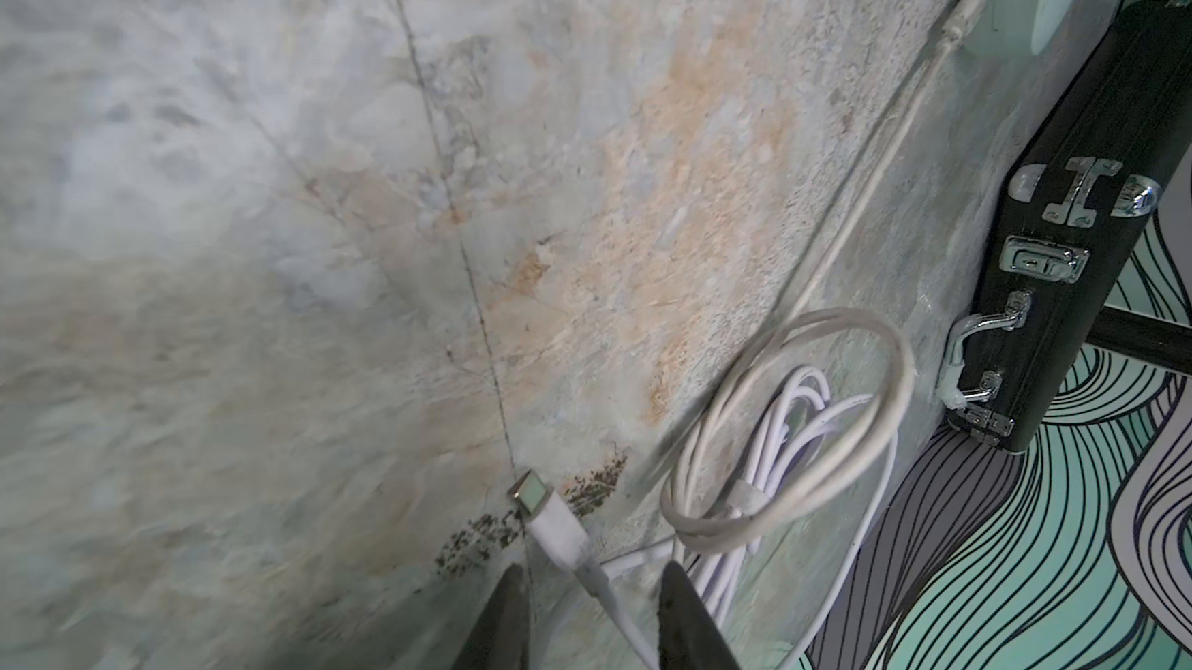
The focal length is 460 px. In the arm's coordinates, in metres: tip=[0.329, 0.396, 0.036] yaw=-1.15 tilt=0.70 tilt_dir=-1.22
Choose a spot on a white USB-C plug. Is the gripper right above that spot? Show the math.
White USB-C plug: pixel (547, 525)
Where the gripper would land: (518, 505)
Gap right in the picture ≈ 0.006 m
Gap up in the picture ≈ -0.007 m
Picture right, in the arm's axes = (cos(yaw), sin(yaw)) = (cos(-1.15), sin(-1.15)) = (0.408, -0.913)
Picture up, in the arm's axes = (-sin(yaw), cos(yaw)) = (0.913, 0.408)
Move = gap right × picture right + gap up × picture up = 0.006 × (0.408, -0.913) + (-0.007) × (0.913, 0.408) = (-0.004, -0.008) m
Target = tip + move = (0.329, 0.396) + (-0.004, -0.008) = (0.325, 0.388) m
Distance to move = √((-0.004)² + (-0.008)²) = 0.009 m
Lined up (within 0.02 m)? 0.009 < 0.02, so yes
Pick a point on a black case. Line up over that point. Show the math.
Black case: pixel (1086, 219)
Where the gripper would land: (518, 505)
Gap right in the picture ≈ 0.360 m
Gap up in the picture ≈ 0.012 m
Picture right, in the arm's axes = (cos(yaw), sin(yaw)) = (cos(-1.15), sin(-1.15)) = (0.408, -0.913)
Picture up, in the arm's axes = (-sin(yaw), cos(yaw)) = (0.913, 0.408)
Move = gap right × picture right + gap up × picture up = 0.360 × (0.408, -0.913) + 0.012 × (0.913, 0.408) = (0.158, -0.324) m
Target = tip + move = (0.329, 0.396) + (0.158, -0.324) = (0.487, 0.072) m
Distance to move = √(0.158² + (-0.324)²) = 0.360 m
Already lined up (within 0.02 m)? 0.360 ≥ 0.02, so no
